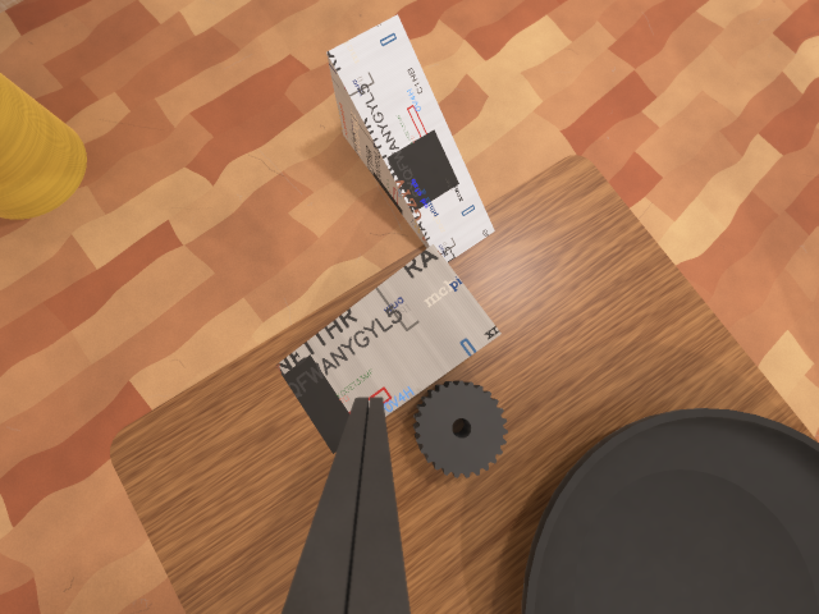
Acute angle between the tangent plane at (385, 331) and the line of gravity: 74°
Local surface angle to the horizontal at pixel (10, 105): 89°
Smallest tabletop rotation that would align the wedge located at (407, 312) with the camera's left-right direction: 36°
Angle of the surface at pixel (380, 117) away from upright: 61°
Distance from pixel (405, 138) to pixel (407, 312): 0.098m
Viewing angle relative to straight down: 12°
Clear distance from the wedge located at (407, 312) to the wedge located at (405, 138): 0.005m
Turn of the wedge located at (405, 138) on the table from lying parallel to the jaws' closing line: 56°
